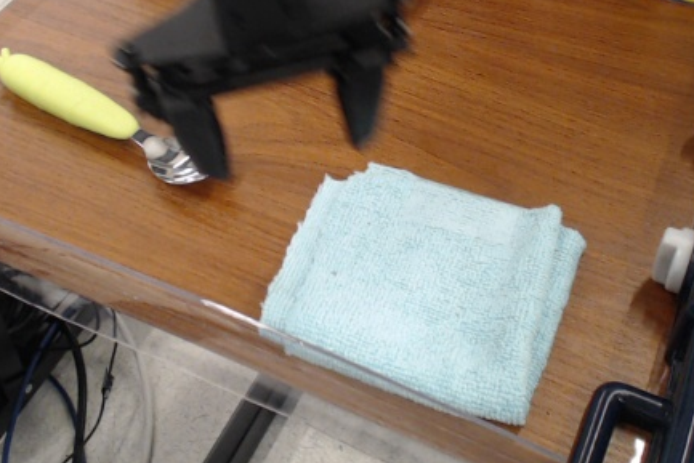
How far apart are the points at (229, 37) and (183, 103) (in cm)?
3.1
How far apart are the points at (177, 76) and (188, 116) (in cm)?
1.4
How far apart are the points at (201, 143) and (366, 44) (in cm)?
6.9
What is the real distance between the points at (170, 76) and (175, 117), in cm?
1.4
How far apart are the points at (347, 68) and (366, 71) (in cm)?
0.7
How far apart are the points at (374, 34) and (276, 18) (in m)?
0.04
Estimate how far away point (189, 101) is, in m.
0.33
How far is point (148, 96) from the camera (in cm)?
33.8
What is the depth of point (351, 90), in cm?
34.8
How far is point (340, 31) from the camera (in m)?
0.35
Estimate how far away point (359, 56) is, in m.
0.34
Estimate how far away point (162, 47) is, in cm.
32.6
